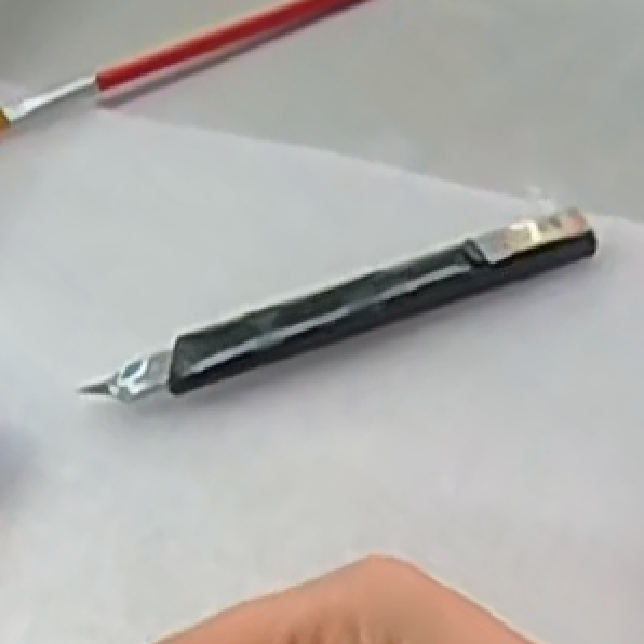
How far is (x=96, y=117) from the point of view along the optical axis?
0.478m

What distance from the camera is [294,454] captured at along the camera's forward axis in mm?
384

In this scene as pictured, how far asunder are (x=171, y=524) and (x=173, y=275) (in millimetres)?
84

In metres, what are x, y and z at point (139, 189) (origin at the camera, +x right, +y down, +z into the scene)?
(-0.054, -0.040, 0.456)

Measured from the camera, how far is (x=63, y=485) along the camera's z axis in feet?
1.262

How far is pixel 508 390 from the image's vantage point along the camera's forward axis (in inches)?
15.70

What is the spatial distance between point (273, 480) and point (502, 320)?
3.08 inches

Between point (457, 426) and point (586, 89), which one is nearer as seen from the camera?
point (457, 426)

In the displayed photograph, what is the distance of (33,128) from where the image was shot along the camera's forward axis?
47.9 cm

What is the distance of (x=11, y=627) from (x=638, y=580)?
5.70 inches

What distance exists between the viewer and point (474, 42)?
1.691 feet

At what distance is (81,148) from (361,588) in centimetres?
23.7

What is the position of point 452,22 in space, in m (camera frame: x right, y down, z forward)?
(0.043, -0.100, 0.521)

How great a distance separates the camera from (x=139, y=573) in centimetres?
36.7

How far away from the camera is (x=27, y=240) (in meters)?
0.444

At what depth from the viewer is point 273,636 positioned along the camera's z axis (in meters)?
0.261

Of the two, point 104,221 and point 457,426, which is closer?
point 457,426

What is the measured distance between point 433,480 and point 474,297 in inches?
2.33

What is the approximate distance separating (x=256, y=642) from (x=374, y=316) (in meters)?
0.161

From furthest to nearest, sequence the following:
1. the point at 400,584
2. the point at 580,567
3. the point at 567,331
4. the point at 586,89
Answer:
the point at 586,89, the point at 567,331, the point at 580,567, the point at 400,584

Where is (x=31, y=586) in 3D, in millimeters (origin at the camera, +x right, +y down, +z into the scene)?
(-69, 63, 365)

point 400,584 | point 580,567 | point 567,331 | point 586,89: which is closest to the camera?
point 400,584
